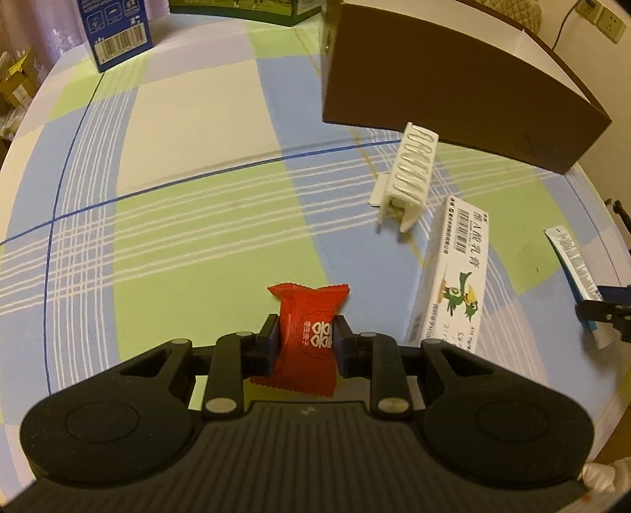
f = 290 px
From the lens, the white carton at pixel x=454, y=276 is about 17.5 cm away.
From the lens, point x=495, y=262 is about 21.7 cm away.
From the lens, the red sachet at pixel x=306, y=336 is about 14.4 cm away.
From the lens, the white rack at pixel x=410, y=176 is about 18.8 cm away.
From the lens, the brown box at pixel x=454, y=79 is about 19.7 cm away.
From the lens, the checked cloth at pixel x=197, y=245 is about 20.1 cm away.
